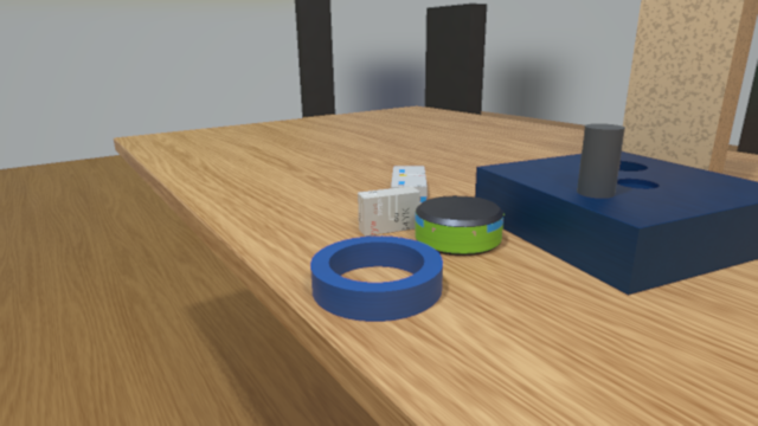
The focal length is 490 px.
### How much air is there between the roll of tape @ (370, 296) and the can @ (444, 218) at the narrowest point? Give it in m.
0.031

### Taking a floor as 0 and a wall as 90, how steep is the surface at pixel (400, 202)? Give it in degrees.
90

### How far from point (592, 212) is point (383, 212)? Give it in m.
0.198

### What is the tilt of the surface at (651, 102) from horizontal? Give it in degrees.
90

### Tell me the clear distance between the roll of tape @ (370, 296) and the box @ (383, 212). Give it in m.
0.059

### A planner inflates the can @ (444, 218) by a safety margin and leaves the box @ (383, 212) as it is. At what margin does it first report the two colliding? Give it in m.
0.006

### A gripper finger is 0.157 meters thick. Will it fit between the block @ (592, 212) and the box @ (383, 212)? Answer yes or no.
no

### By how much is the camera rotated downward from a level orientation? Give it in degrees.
19

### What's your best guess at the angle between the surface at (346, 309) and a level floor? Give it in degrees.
90

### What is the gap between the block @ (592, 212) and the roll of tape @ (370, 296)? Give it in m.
0.118

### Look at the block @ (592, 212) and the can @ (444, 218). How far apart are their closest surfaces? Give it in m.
0.016

